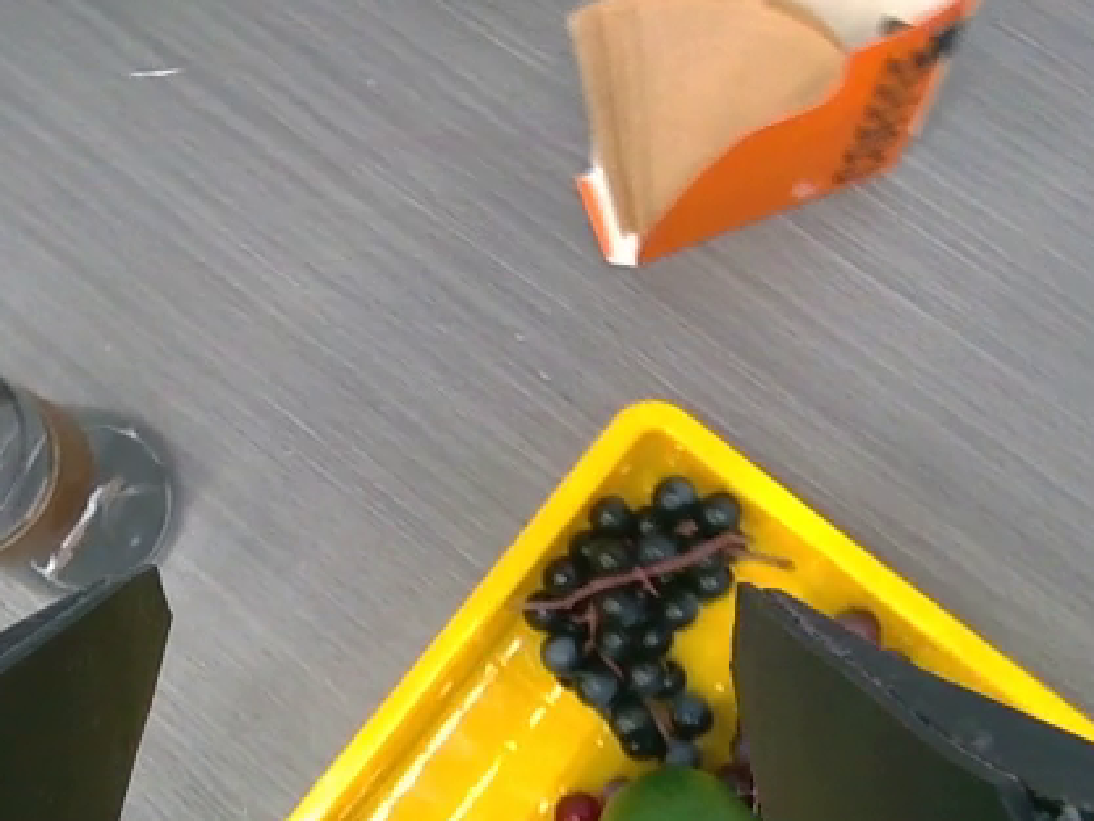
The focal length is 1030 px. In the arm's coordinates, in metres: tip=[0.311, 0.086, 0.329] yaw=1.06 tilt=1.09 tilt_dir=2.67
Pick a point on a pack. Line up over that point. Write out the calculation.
Pack: at (772, 90)
Spot straight below the gripper: (505, 674)
Error right in the picture ≈ 0.115 m
Error up in the picture ≈ 0.240 m
Picture right, in the arm's axes = (cos(yaw), sin(yaw)) = (cos(1.06), sin(1.06)) = (0.489, 0.872)
Picture up, in the arm's axes = (-sin(yaw), cos(yaw)) = (-0.872, 0.489)
Move = error right × picture right + error up × picture up = 0.115 × (0.489, 0.872) + 0.240 × (-0.872, 0.489) = (-0.153, 0.218) m
New position = tip + move = (0.311, 0.086) + (-0.153, 0.218) = (0.158, 0.304) m
Distance to move = √((-0.153)² + 0.218²) = 0.266 m
Lined up to begin with (within 0.02 m)? 0.266 ≥ 0.02, so no
